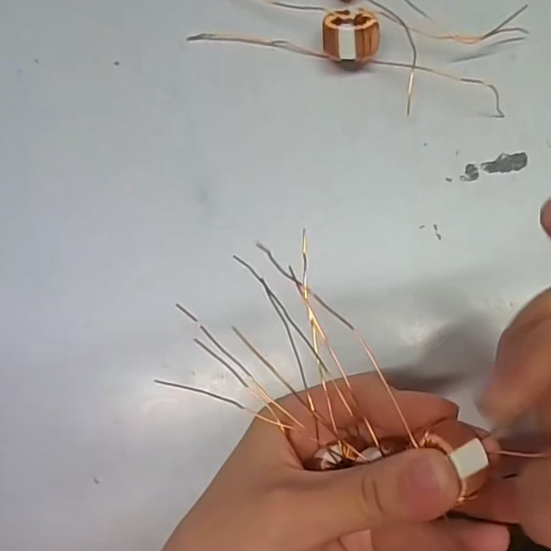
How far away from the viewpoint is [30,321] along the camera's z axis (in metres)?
0.251

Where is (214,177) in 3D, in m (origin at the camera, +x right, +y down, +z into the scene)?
(-0.024, -0.042, 0.248)

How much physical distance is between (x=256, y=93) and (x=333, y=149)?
0.042 metres

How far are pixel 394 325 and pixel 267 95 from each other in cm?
12.0

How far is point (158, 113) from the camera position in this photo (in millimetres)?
256

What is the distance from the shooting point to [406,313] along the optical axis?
22.6cm

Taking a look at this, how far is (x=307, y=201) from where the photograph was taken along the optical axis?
0.791ft

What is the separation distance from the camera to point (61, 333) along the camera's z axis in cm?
24.9

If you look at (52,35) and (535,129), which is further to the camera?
(52,35)

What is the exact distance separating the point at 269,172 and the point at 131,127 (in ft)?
0.208

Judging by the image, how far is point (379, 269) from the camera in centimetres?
23.4

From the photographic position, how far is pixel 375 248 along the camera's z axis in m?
0.236

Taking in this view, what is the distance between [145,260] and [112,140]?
2.17 inches

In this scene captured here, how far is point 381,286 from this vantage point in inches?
9.11

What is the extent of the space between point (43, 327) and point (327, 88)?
0.169 m

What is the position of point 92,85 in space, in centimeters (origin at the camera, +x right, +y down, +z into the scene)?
(-7.5, -8.0, 26.0)

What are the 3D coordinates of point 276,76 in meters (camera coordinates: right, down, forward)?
(0.004, -0.088, 0.251)

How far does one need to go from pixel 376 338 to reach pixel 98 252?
0.129 metres

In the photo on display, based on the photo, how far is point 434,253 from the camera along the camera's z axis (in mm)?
232
